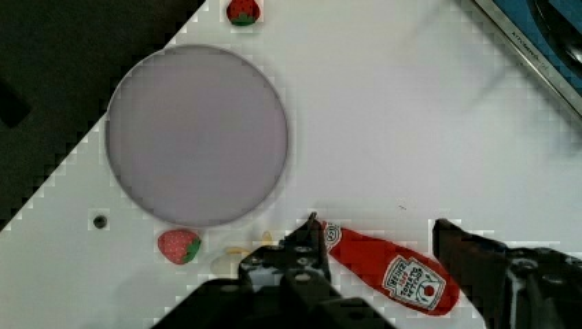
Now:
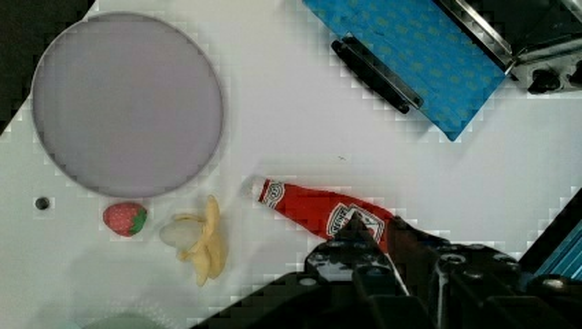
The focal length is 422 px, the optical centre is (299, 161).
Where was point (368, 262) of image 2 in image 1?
on the gripper
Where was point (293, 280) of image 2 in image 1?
on the gripper
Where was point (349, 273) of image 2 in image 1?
on the gripper
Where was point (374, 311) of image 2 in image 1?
on the gripper
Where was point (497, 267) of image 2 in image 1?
on the gripper
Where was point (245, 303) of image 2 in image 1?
on the gripper
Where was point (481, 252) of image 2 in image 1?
on the gripper
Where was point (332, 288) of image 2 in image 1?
on the gripper
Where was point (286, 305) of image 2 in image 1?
on the gripper
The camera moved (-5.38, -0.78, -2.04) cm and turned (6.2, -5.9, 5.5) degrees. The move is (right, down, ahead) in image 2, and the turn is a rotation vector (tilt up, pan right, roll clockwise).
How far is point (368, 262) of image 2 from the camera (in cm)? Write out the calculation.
Same point in image 1: it moves with the camera, so can't triangulate
Depth ≈ 12.3 cm
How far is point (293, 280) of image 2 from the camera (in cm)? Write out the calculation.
Same point in image 1: it moves with the camera, so can't triangulate
Depth ≈ 10.7 cm
